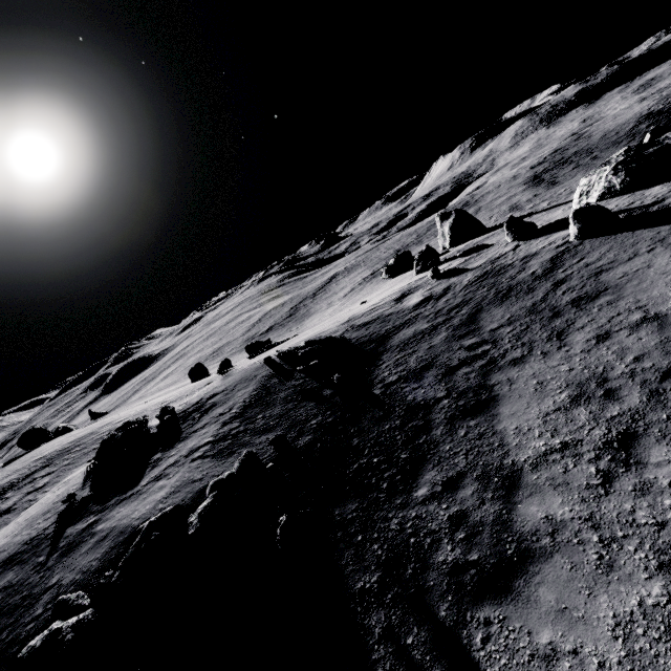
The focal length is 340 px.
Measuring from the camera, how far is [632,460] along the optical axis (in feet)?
19.6

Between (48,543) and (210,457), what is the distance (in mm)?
6647

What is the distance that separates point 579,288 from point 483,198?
6211 cm

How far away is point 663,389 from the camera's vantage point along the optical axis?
269 inches

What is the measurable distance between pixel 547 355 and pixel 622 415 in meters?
2.77

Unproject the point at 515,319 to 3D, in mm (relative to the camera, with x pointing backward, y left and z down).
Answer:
(-11750, -6297, -569)

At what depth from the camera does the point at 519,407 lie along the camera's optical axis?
326 inches

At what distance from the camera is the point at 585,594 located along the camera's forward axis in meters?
4.78

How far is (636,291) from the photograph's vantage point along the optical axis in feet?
32.2

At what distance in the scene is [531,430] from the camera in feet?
24.8

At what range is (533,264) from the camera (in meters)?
14.9

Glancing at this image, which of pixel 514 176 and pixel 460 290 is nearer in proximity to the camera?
pixel 460 290

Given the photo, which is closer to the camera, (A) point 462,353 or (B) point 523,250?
(A) point 462,353

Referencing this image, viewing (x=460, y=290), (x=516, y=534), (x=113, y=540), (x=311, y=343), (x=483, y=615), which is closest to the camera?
(x=483, y=615)

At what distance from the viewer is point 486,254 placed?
67.0 feet

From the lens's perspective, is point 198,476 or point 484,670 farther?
point 198,476

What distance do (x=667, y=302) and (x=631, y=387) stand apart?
348 cm

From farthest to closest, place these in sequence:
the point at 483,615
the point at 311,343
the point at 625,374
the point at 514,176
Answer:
the point at 514,176 > the point at 311,343 > the point at 625,374 > the point at 483,615

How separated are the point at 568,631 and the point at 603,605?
60 centimetres

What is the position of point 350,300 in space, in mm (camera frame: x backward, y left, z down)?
(-50469, -2287, -5283)

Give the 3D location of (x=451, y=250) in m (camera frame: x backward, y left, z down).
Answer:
(-40.06, -13.83, -10.20)

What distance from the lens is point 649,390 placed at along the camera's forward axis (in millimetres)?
6961

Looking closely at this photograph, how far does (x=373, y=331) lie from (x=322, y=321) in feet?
66.1
